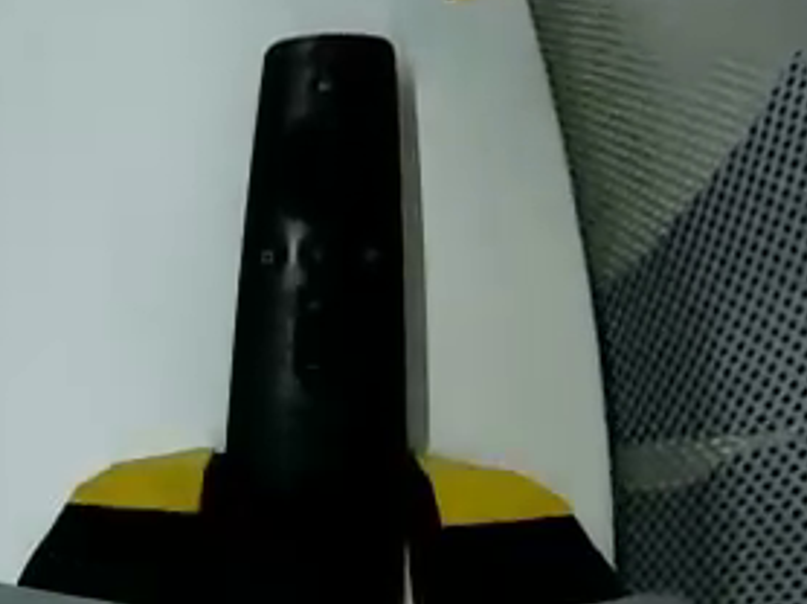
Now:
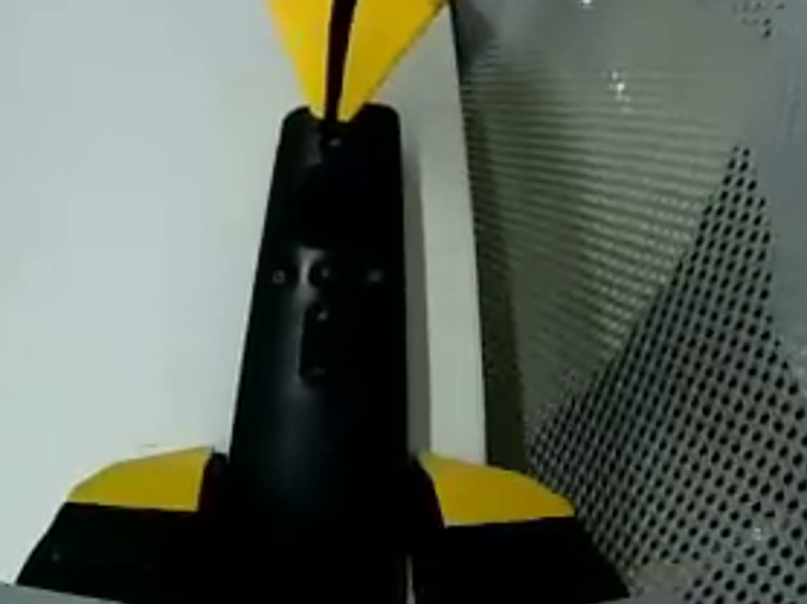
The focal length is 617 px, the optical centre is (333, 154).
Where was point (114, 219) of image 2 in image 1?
[168, 195]
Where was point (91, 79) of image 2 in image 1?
[105, 18]
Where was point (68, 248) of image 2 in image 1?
[121, 237]
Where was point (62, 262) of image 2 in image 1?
[118, 256]
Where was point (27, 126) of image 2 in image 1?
[41, 85]
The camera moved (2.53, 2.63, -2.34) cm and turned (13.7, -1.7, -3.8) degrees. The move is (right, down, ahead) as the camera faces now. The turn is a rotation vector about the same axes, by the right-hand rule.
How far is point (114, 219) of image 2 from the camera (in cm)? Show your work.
In image 1: (168, 195)
Lens distortion: too large to triangulate
Depth ~ 17.9 cm
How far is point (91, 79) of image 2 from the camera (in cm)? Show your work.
In image 1: (105, 18)
Lens distortion: too large to triangulate
Depth ~ 22.9 cm
